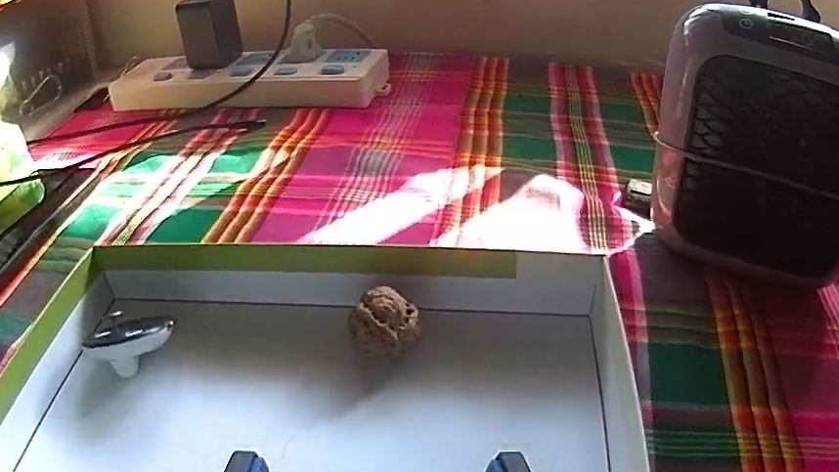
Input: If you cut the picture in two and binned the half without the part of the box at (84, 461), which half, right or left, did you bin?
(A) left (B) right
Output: (B)
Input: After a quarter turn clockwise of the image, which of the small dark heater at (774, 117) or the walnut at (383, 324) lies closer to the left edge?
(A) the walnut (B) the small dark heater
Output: (A)
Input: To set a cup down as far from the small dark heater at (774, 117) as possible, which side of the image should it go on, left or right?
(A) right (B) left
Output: (B)
